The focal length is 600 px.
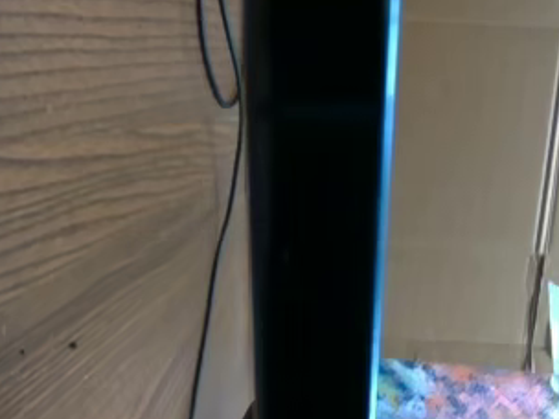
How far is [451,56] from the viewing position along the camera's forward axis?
0.979 m

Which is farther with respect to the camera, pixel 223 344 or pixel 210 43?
pixel 223 344

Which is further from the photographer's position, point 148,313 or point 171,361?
point 171,361

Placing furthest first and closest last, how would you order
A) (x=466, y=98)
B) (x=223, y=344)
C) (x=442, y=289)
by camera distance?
(x=442, y=289) > (x=466, y=98) > (x=223, y=344)

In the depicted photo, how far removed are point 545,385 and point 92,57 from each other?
41.73 inches

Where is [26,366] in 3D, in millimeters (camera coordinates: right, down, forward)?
(-100, 63, 243)

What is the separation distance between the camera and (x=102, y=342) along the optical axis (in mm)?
311

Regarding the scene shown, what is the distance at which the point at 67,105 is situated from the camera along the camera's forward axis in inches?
10.36

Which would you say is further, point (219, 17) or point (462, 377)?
point (462, 377)

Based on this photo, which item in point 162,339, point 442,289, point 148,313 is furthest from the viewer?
point 442,289

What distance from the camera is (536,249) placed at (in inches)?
40.34

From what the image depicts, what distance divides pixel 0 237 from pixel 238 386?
47.5 cm

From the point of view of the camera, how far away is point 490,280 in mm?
1045

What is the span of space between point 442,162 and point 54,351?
848 millimetres

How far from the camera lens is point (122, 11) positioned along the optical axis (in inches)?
12.25

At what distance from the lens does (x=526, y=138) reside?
990 millimetres

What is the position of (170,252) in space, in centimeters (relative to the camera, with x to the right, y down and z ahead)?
(-7.3, 2.9, 40.7)

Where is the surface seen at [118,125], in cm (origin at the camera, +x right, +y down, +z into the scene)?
(-8.2, -4.3, 31.5)

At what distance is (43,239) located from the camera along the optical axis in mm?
250

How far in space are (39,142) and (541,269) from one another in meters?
0.975

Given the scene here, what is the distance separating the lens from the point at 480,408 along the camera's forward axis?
3.618 feet

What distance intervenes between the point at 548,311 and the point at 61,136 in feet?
3.272

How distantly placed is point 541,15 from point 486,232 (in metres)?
0.372
